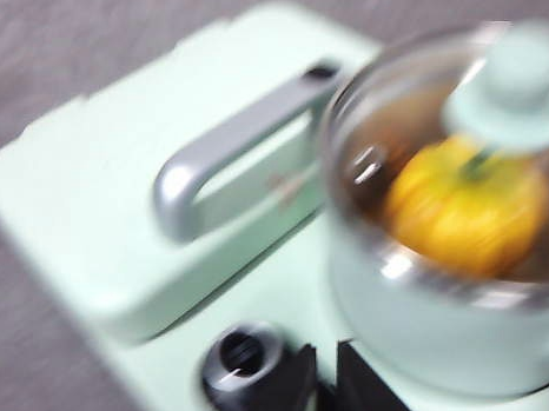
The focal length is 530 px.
range offset the pumpkin at (469,213) behind the lid at (516,84): 2.4 inches.
the point at (263,217) camera range: 11.7 inches.
sensor-to-point at (480,246) distance: 9.8 inches.
farther target (the point at (200,200), the point at (423,346)): The point at (200,200).
front-most of the point at (270,284), the point at (369,370): The point at (369,370).
